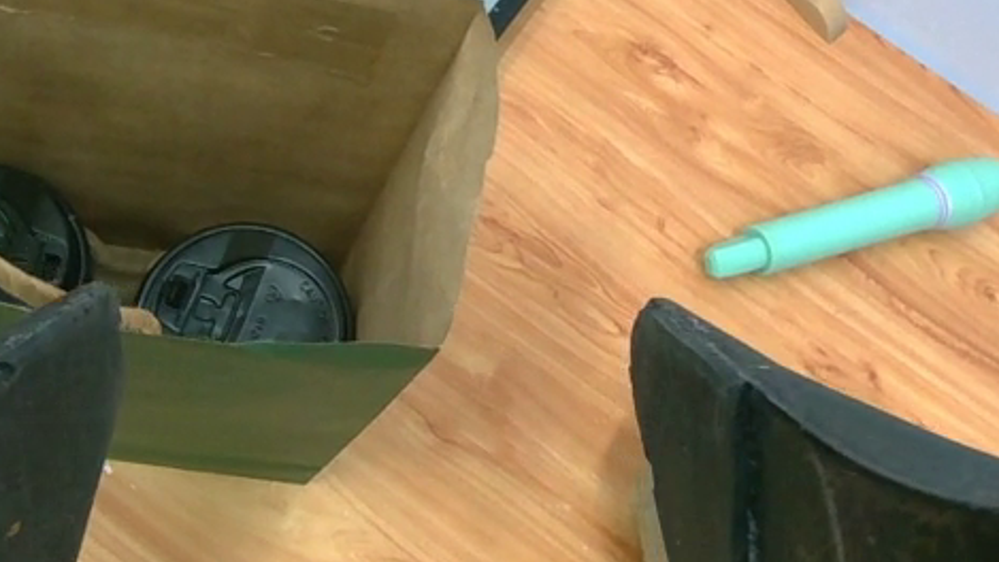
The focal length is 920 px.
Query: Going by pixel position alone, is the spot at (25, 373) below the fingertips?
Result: yes
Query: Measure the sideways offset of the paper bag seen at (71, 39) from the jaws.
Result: left: 11 cm
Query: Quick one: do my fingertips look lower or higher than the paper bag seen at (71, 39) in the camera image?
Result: lower
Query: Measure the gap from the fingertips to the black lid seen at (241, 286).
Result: 23 cm
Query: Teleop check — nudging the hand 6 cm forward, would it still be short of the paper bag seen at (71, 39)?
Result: yes
